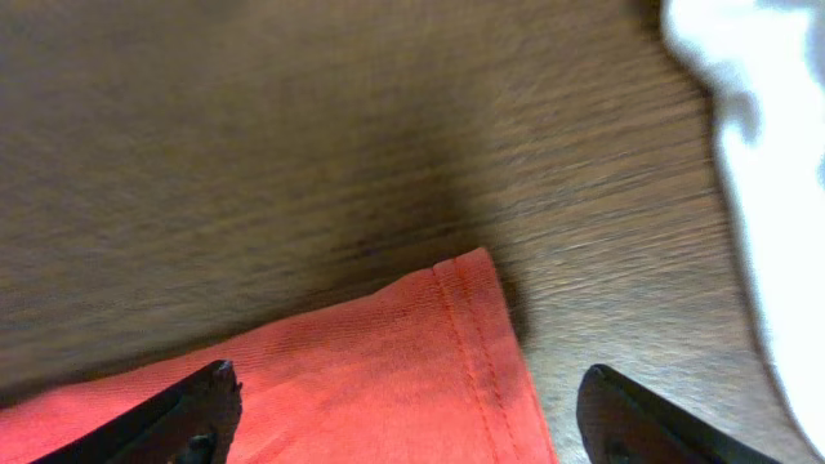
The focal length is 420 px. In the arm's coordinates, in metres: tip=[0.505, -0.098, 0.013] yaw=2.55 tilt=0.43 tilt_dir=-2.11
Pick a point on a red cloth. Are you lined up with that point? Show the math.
Red cloth: pixel (384, 378)
Going straight down, the gripper lands at: (409, 357)
Gap right in the image ≈ -0.008 m
Gap up in the image ≈ -0.006 m
Image right, in the arm's axes = (cos(yaw), sin(yaw)) = (cos(2.55), sin(2.55)) = (-0.830, 0.558)
Image up, in the arm's axes = (-sin(yaw), cos(yaw)) = (-0.558, -0.830)
Move = gap right × image right + gap up × image up = -0.008 × (-0.830, 0.558) + (-0.006) × (-0.558, -0.830) = (0.010, 0.001) m
New position = tip + move = (0.505, -0.098) + (0.010, 0.001) = (0.515, -0.097) m
Length of the move = √(0.010² + 0.001²) = 0.010 m
Lined up (within 0.02 m)? 0.010 < 0.02, so yes
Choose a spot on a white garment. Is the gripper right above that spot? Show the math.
White garment: pixel (749, 43)
Going straight down, the gripper lands at: (409, 357)
Gap right in the image ≈ 0.086 m
Gap up in the image ≈ 0.083 m
Image right, in the arm's axes = (cos(yaw), sin(yaw)) = (cos(2.55), sin(2.55)) = (-0.830, 0.558)
Image up, in the arm's axes = (-sin(yaw), cos(yaw)) = (-0.558, -0.830)
Move = gap right × image right + gap up × image up = 0.086 × (-0.830, 0.558) + 0.083 × (-0.558, -0.830) = (-0.118, -0.021) m
New position = tip + move = (0.505, -0.098) + (-0.118, -0.021) = (0.387, -0.119) m
Length of the move = √((-0.118)² + (-0.021)²) = 0.120 m
Lined up (within 0.02 m)? 0.120 ≥ 0.02, so no
